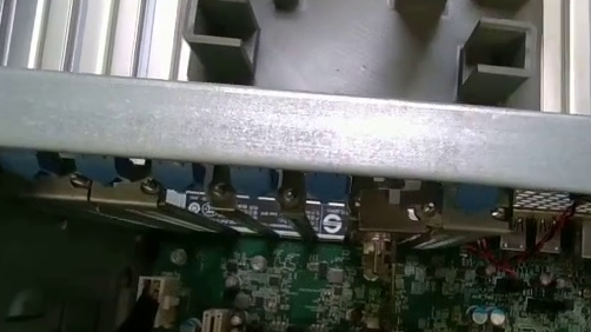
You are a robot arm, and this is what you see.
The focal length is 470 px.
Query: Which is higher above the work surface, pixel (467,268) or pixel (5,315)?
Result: pixel (5,315)
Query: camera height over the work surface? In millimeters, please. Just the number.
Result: 263
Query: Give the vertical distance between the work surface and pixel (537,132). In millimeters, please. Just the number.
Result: 173
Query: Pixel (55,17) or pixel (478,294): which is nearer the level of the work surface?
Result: pixel (55,17)
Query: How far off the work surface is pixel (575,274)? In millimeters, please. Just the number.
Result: 23
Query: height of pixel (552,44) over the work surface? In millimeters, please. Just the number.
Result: 0
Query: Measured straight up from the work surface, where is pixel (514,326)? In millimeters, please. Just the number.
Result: 20
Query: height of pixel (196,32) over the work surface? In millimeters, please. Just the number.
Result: 39
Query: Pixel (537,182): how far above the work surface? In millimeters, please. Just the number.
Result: 172
